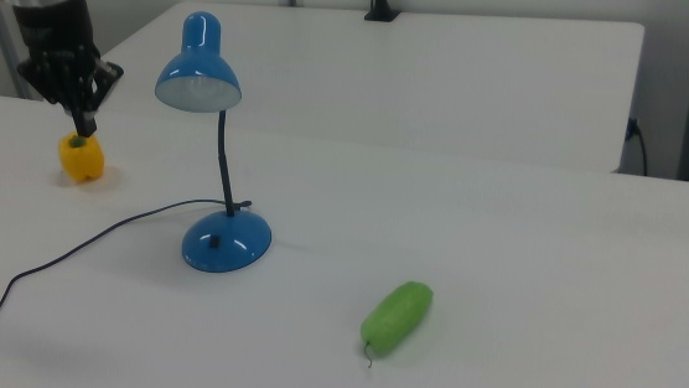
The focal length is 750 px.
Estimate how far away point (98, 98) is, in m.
0.848
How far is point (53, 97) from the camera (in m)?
0.872
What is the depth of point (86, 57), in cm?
81.9
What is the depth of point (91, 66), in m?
0.826
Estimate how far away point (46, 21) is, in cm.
77.7
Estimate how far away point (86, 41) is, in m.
0.814
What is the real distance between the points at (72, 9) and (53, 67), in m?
0.083
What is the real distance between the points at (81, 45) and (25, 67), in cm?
9.4
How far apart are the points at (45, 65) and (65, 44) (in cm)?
5.3
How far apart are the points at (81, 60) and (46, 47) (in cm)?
4.1
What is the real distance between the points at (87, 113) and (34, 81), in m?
0.070
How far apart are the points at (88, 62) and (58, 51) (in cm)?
3.5
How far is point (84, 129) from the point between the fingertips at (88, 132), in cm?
1.7
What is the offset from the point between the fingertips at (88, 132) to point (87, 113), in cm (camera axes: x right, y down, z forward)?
0.6, -2.0, -2.9
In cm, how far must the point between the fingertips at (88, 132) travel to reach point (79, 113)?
3.7
